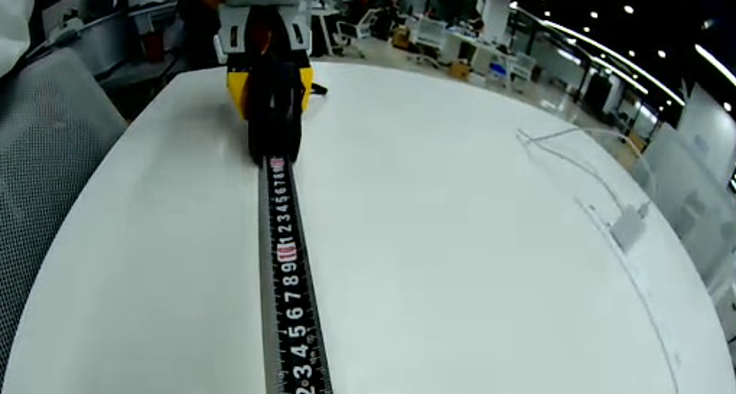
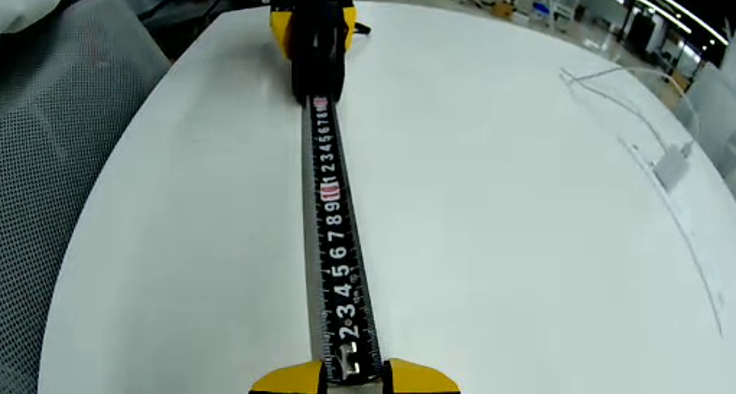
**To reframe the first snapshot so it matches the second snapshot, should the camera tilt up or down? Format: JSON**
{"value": "down"}

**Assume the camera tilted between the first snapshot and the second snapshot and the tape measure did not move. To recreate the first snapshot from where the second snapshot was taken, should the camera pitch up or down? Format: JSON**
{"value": "up"}

